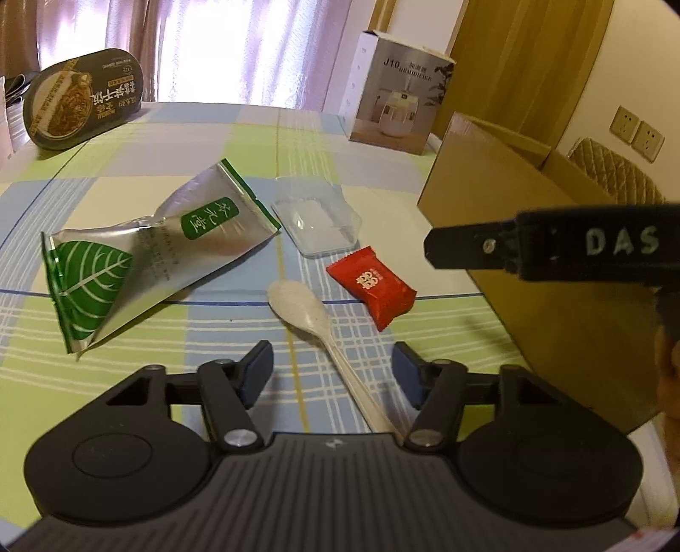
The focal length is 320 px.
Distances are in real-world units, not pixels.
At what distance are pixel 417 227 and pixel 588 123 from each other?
0.78 m

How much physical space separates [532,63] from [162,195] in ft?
2.67

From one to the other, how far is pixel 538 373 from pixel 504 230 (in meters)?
0.20

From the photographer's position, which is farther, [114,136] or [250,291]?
[114,136]

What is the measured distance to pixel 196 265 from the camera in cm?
20.2

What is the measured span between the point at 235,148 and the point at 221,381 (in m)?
0.35

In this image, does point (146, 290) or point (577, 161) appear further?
point (577, 161)

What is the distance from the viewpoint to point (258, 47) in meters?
1.01

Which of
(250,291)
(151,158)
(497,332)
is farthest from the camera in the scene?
(151,158)

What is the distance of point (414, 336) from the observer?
23.0 cm

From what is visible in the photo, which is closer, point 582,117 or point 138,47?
point 582,117

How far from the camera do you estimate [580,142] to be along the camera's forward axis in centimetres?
61.8

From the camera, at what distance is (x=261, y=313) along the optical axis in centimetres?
21.3

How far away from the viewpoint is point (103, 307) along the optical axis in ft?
0.51

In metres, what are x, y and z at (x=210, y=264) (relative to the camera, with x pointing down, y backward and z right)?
(-0.006, -0.211, -0.089)

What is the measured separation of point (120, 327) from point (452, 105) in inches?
27.64

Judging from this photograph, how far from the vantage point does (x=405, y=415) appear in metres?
0.18

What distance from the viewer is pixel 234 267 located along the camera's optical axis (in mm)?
234

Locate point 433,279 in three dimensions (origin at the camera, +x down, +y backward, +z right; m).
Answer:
(0.006, -0.282, 0.088)

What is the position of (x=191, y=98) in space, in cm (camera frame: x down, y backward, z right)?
(-71.8, -107.1, -60.3)

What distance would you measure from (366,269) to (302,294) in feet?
0.19

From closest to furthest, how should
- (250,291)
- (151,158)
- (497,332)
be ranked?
(250,291) < (497,332) < (151,158)

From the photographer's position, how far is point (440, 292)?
0.892 feet
